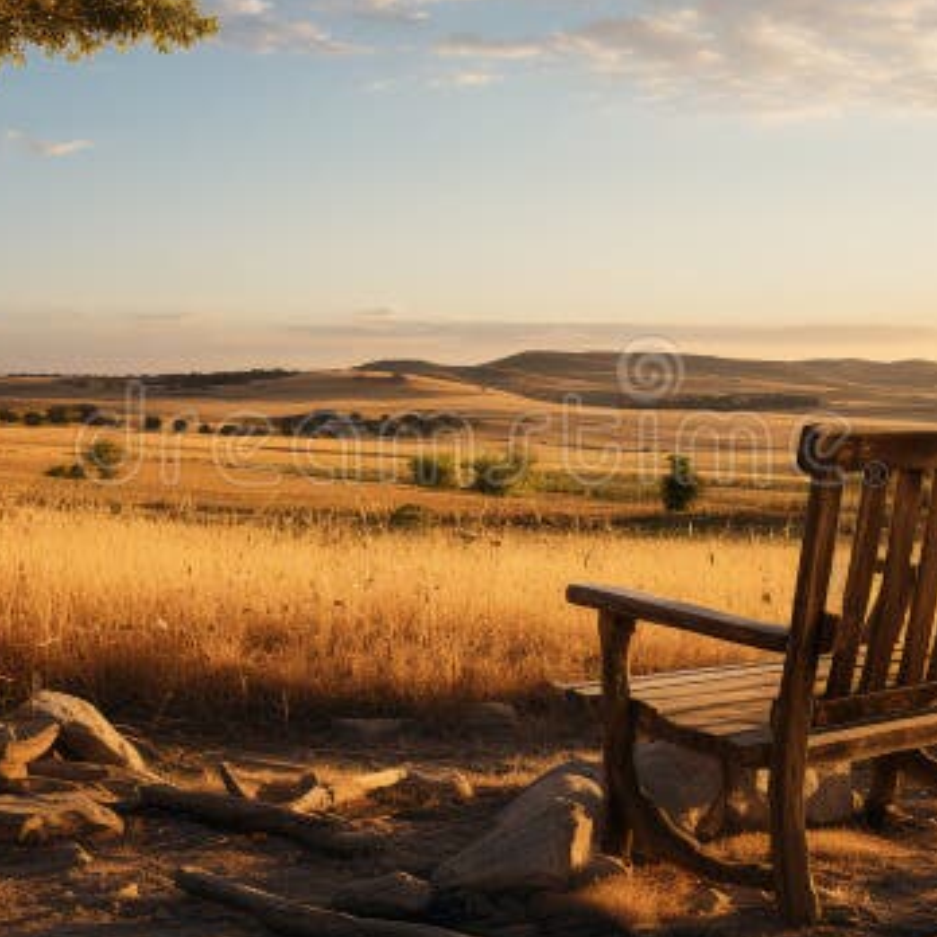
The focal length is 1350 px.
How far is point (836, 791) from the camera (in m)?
5.414
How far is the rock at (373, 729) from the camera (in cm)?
705.5
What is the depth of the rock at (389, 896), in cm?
409.4
